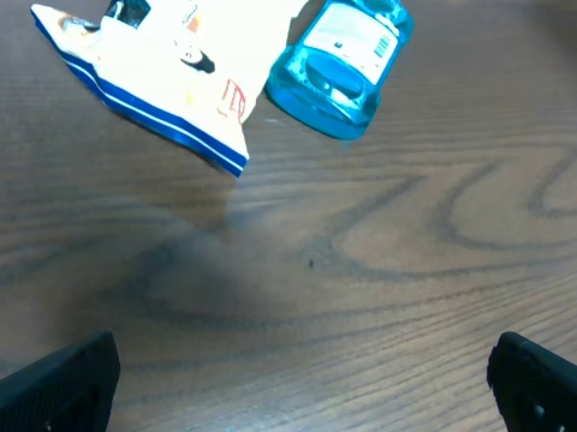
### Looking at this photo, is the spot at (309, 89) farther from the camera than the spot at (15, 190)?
Yes.

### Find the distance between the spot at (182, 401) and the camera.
19.2 cm.

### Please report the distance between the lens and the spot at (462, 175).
29.9 cm.

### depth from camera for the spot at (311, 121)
27.2 cm.

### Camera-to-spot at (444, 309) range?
25.0 cm.

